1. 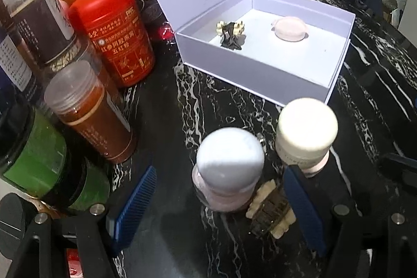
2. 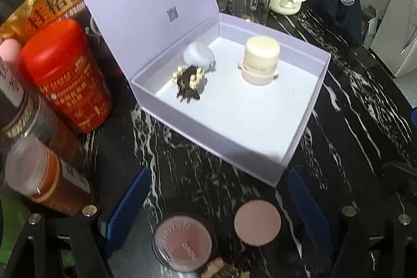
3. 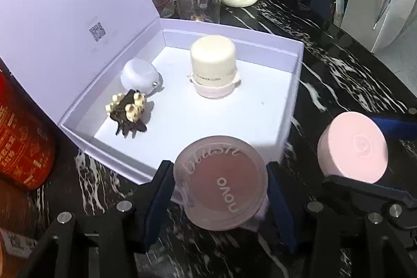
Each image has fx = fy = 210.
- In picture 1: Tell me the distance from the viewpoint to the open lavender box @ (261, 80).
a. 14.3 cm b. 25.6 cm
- b
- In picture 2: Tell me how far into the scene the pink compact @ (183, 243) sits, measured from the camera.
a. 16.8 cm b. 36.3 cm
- a
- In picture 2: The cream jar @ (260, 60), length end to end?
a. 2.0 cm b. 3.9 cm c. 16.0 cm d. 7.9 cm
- d
